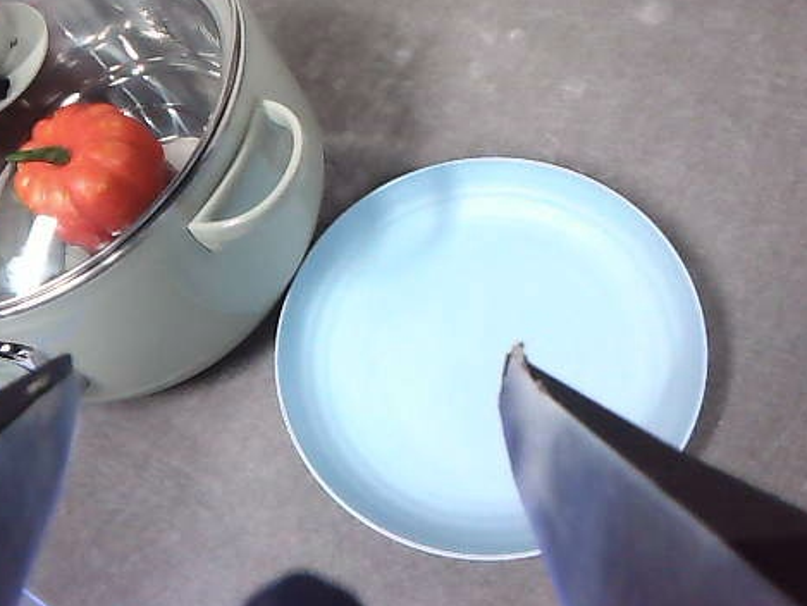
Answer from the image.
How far does the orange-red pumpkin at pixel (86, 173) sit to either side of the jaws?
1: 10.5 centimetres left
2: 10.5 centimetres right
1
Project the fingertip-to-orange-red pumpkin at pixel (86, 173) vector onto the approach axis: how long is it?
1: 26.9 centimetres
2: 18.1 centimetres
3: 12.1 centimetres
1
How far left or right of the fingertips is the steamer at pixel (245, 247)?
1: 2.1 centimetres right
2: 2.1 centimetres left
2
